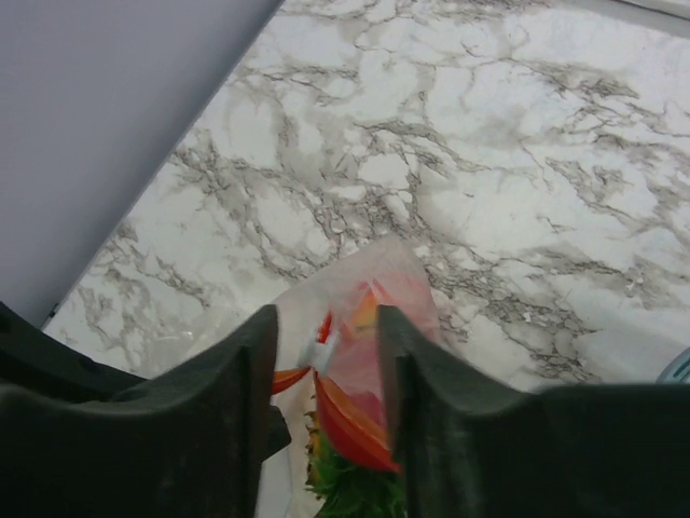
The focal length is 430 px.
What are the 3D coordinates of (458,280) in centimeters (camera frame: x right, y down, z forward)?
(10.4, 1.8, 39.6)

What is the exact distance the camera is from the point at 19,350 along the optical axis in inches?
5.08

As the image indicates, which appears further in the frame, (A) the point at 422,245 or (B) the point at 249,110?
(B) the point at 249,110

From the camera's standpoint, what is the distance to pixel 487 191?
0.410m

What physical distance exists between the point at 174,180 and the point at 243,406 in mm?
502

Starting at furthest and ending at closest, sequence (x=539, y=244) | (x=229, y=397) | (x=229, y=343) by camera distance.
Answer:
(x=539, y=244) > (x=229, y=343) > (x=229, y=397)

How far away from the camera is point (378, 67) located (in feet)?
1.592

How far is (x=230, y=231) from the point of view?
0.486m

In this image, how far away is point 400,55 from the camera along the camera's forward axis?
0.481 metres

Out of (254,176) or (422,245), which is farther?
(254,176)

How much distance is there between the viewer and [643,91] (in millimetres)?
392

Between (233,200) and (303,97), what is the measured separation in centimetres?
14.8

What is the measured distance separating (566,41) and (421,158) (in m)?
0.188

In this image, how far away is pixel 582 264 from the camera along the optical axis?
368 millimetres

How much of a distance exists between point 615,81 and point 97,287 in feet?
2.018

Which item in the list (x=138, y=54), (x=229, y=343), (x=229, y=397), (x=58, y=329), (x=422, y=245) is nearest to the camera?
(x=229, y=397)

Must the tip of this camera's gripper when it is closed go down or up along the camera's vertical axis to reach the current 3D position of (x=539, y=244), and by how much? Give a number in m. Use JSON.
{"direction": "up", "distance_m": 0.033}

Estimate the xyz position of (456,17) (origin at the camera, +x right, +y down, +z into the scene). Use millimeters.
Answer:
(123, -273, 473)

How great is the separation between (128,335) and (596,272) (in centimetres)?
49.2

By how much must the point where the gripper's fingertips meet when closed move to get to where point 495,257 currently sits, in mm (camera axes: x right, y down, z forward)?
(144, -22, 242)

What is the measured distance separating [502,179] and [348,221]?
0.517 feet

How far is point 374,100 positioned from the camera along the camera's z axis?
475mm

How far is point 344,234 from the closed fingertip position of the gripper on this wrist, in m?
0.297

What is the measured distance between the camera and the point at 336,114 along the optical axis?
485 mm

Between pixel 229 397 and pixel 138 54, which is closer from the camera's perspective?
pixel 229 397

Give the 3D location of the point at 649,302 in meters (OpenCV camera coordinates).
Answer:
(0.249, 0.034, 0.345)

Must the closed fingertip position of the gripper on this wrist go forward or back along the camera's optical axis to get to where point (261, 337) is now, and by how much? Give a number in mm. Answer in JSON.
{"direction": "back", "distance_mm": 39}
